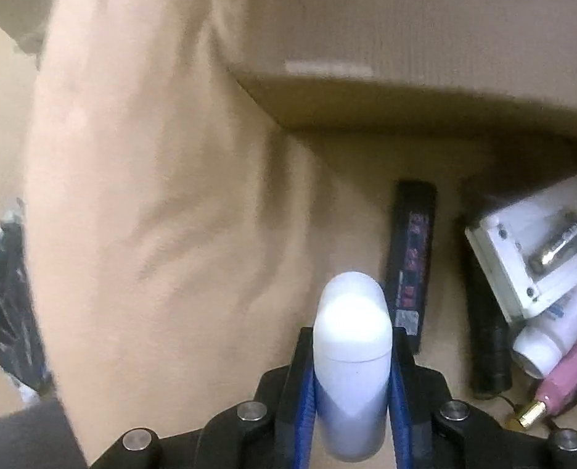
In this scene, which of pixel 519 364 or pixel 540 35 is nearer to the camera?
pixel 519 364

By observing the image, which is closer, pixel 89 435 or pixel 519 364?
pixel 519 364

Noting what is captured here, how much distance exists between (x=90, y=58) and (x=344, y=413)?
25.0 cm

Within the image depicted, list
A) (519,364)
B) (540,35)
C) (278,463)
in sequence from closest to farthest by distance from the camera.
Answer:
(278,463) → (519,364) → (540,35)

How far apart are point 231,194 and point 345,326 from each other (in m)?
0.10

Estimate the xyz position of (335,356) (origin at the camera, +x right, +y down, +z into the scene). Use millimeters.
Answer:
(11, 29, 87)

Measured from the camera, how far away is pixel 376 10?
0.574 feet

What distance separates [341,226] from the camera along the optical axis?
161mm

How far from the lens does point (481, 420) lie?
6.4cm

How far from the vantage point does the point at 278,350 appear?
15.5 centimetres

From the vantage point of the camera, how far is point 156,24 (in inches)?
7.95

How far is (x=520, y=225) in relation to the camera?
4.72 inches

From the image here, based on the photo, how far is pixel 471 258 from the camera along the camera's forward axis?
0.490 ft

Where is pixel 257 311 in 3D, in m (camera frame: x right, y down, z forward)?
(-0.014, 0.032, 0.159)

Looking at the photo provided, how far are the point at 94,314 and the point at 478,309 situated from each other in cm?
18.0

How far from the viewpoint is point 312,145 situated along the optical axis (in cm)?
17.0

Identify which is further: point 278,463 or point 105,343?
point 105,343

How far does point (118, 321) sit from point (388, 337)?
135 millimetres

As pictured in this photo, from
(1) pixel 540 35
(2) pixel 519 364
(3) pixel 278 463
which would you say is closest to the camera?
(3) pixel 278 463

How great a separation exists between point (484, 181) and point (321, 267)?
3.33 inches

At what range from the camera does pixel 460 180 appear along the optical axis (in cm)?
15.7

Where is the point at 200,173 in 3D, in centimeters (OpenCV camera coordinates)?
(-4.2, -2.9, 17.5)

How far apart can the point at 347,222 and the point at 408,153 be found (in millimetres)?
43
